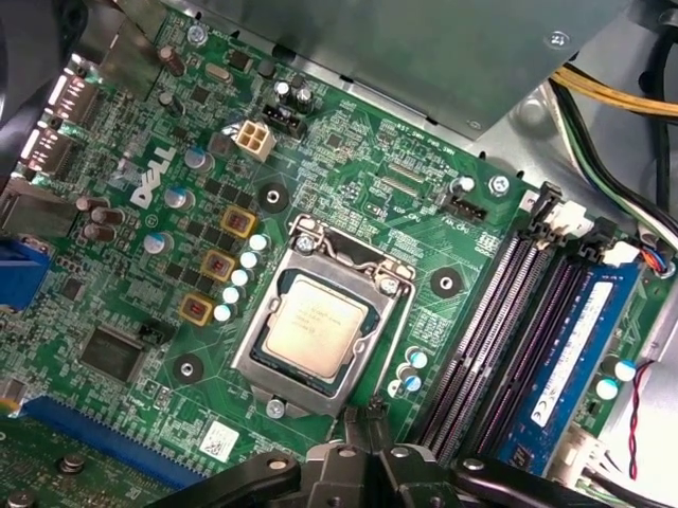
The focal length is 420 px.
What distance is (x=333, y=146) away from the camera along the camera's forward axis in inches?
6.49

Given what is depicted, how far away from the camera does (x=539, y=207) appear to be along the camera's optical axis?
0.498ft

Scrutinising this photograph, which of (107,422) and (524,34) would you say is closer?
(524,34)

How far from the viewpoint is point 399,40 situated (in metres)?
0.131

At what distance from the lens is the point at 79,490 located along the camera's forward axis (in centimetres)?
13.0

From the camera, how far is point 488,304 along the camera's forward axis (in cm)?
15.8

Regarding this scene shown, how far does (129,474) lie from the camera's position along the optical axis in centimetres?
14.7

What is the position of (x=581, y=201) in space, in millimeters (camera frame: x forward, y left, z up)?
(171, -100, 24)

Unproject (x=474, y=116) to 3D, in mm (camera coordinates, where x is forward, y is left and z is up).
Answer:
(154, -50, 53)

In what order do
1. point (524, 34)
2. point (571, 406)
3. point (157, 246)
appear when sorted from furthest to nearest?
1. point (157, 246)
2. point (571, 406)
3. point (524, 34)

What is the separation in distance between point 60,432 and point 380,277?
0.428 ft

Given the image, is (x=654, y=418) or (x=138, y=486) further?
(x=654, y=418)

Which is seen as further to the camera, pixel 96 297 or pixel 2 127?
pixel 96 297

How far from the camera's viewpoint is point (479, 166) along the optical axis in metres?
0.165

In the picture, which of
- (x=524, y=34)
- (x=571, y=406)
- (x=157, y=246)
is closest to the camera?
(x=524, y=34)

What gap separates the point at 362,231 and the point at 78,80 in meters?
0.124

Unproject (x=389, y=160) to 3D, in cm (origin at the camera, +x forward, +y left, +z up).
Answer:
(16.5, -2.0, 3.9)

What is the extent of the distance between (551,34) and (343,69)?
0.291 ft

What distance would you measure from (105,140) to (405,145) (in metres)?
0.119

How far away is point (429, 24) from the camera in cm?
11.6

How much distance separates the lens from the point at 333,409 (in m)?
0.159

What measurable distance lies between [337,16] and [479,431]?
156 millimetres

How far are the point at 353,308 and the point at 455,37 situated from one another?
0.311ft
